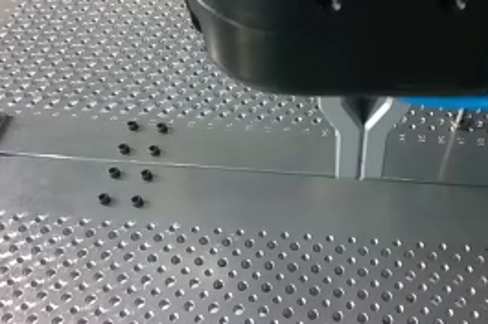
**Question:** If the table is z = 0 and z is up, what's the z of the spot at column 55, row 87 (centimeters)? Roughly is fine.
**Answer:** Its height is 0 cm.

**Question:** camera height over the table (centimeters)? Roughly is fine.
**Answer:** It's 44 cm up.

